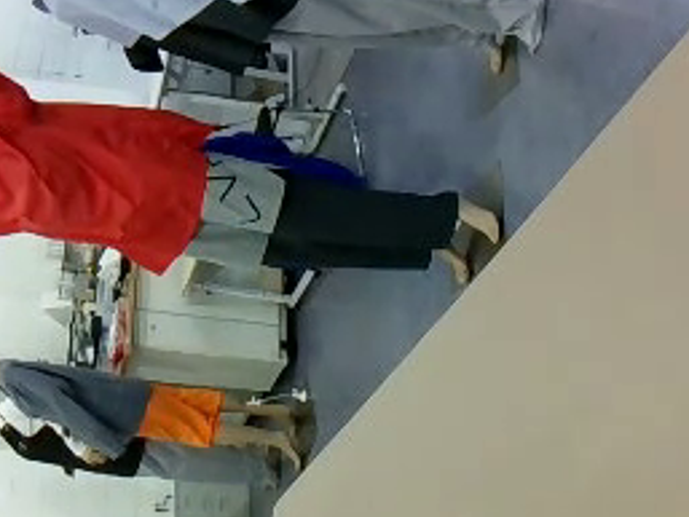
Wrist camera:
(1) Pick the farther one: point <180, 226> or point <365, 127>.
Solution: Probably point <365, 127>.
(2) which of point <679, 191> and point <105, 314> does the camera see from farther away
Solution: Looks like point <105, 314>.
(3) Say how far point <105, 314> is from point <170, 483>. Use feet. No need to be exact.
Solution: roughly 3 ft
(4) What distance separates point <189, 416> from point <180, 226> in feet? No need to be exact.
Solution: Around 7 ft.
